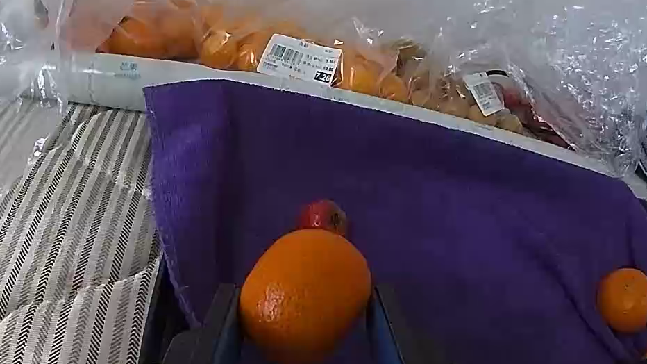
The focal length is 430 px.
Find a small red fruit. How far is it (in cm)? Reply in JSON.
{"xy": [321, 214], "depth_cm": 19.3}
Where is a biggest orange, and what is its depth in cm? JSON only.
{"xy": [305, 290], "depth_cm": 10.4}
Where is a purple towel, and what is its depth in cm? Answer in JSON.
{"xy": [494, 243], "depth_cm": 23.3}
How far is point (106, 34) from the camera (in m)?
0.239
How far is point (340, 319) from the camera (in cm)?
10.6
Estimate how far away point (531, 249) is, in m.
0.234
